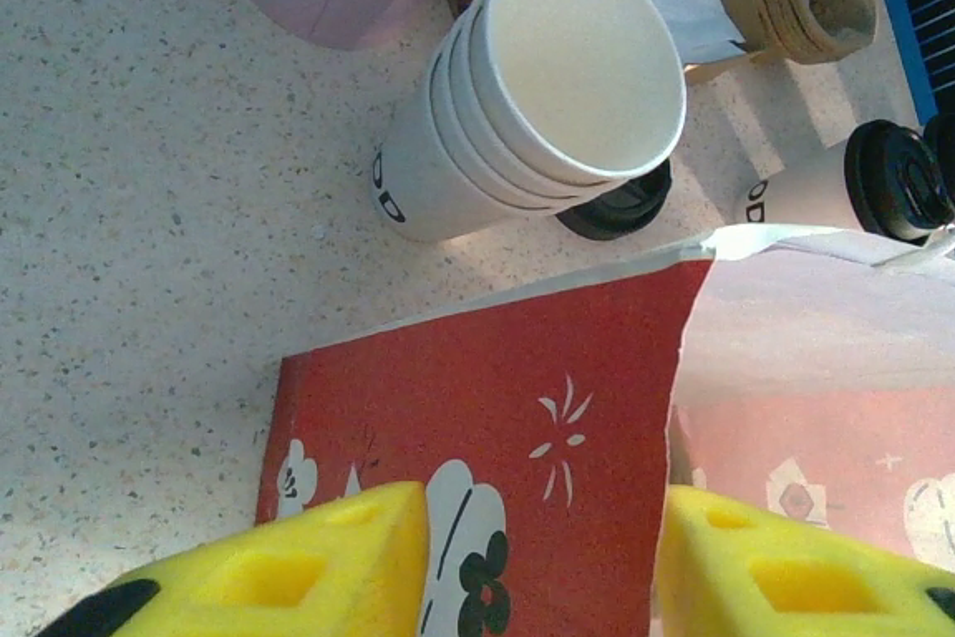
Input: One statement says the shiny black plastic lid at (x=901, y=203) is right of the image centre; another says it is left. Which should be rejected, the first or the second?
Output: the second
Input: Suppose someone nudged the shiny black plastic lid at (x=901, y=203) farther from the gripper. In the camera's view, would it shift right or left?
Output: right
